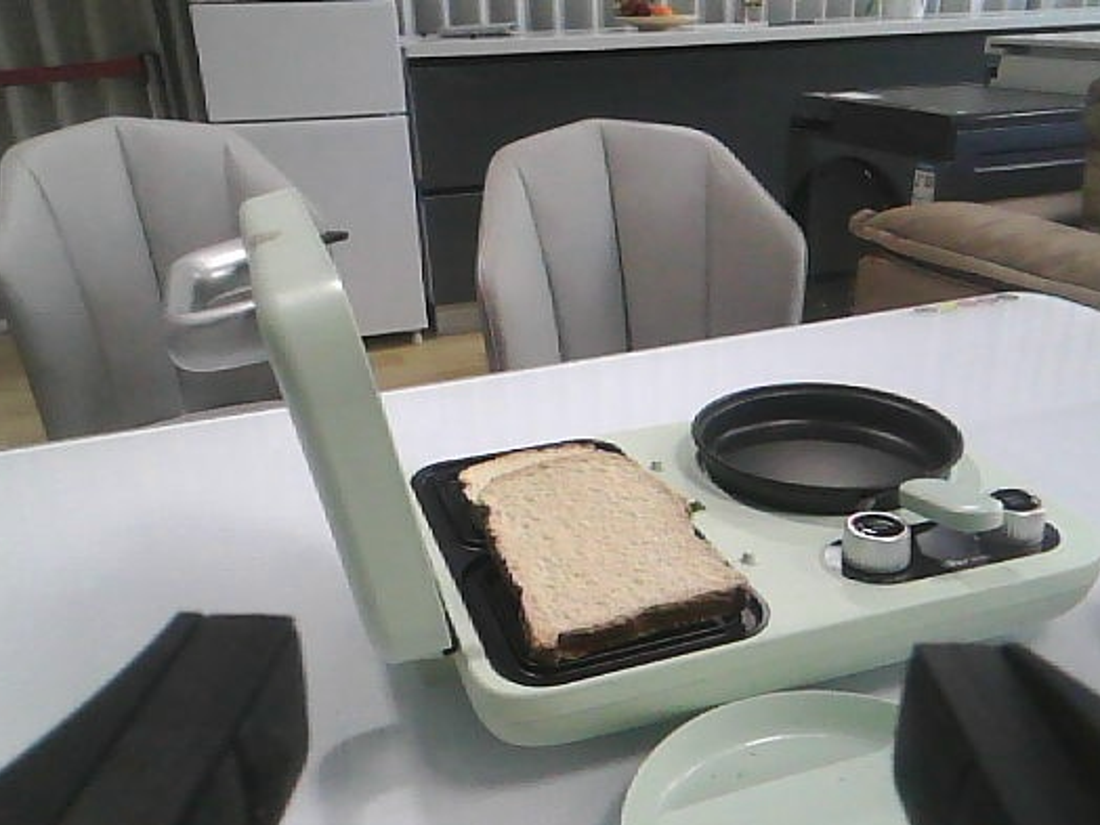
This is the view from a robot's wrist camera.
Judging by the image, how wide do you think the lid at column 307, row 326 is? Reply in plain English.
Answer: A grasp on the lid at column 307, row 326 requires a jaw opening of about 31 mm.
